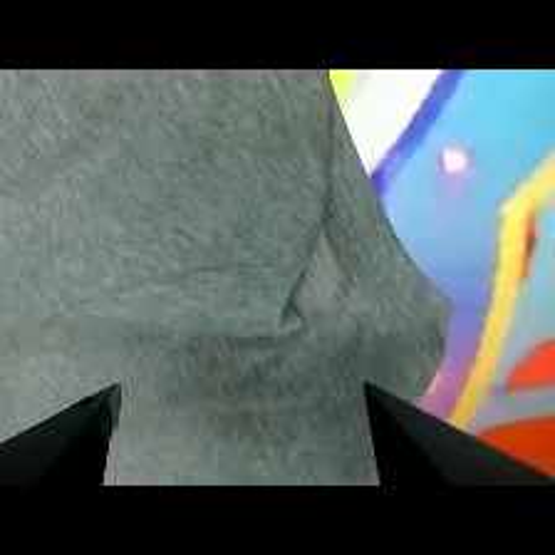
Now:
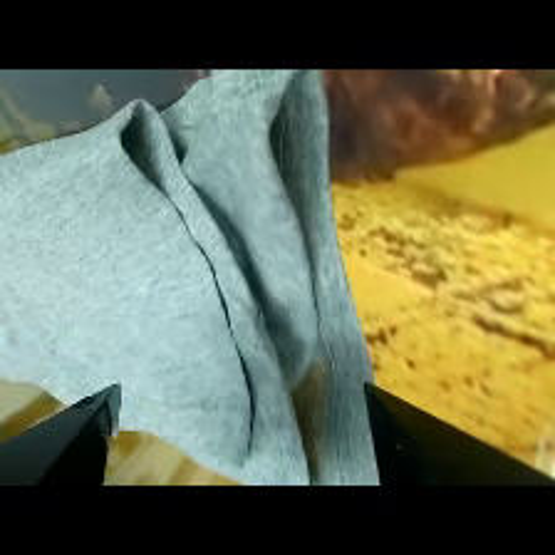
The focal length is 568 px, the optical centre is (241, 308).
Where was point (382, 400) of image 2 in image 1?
on the gripper
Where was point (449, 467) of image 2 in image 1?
on the gripper
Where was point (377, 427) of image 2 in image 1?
on the gripper
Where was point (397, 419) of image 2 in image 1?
on the gripper
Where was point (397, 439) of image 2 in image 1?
on the gripper
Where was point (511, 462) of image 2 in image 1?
on the gripper
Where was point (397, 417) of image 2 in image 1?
on the gripper
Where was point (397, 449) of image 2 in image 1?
on the gripper
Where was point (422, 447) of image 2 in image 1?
on the gripper
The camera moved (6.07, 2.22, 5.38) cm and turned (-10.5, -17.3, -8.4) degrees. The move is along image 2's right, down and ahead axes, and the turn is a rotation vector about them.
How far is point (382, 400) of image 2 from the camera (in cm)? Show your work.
Same point in image 1: it moves with the camera, so can't triangulate
Estimated depth ≈ 17.7 cm
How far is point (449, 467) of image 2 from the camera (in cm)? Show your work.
Same point in image 1: it moves with the camera, so can't triangulate
Estimated depth ≈ 13.4 cm
